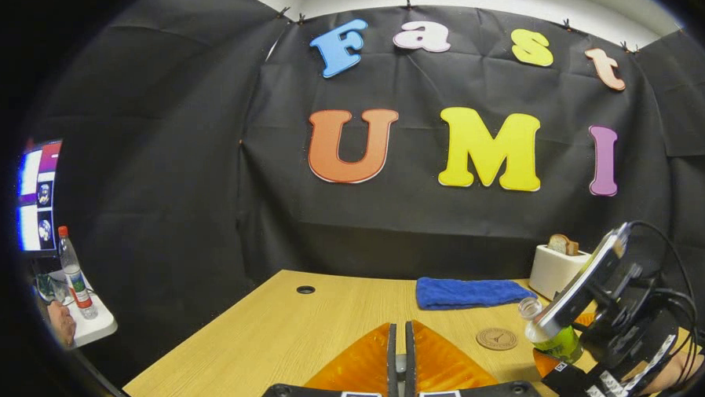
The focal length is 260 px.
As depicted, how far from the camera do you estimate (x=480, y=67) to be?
70.7cm

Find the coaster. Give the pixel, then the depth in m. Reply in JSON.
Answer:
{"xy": [496, 339], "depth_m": 0.350}

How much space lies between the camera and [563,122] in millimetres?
599

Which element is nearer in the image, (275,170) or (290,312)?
(290,312)

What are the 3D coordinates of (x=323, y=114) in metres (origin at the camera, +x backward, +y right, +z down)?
(-0.850, -0.114, -0.340)

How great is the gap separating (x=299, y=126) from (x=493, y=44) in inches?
32.80

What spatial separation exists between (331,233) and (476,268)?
46.8 cm

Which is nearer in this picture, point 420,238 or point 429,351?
point 429,351

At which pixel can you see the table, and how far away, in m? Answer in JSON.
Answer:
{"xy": [264, 342], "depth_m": 0.370}

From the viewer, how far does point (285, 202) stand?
82.3 cm

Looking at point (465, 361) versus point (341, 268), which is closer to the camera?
point (465, 361)

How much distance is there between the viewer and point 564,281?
1.387 feet

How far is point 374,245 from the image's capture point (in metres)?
0.747

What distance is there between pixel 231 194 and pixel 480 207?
81.8 cm

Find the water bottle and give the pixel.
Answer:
[551,331]

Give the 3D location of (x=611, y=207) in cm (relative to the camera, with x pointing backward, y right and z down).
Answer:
(-51.7, 88.7, 0.5)

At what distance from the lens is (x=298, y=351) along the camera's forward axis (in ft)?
1.162

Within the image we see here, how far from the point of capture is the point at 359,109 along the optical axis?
0.822 metres

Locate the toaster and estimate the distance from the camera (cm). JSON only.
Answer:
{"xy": [556, 266], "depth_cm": 46.8}

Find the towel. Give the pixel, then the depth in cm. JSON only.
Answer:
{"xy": [469, 292], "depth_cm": 54.7}

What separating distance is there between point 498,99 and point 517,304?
0.731 metres

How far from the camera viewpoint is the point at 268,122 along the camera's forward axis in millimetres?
863
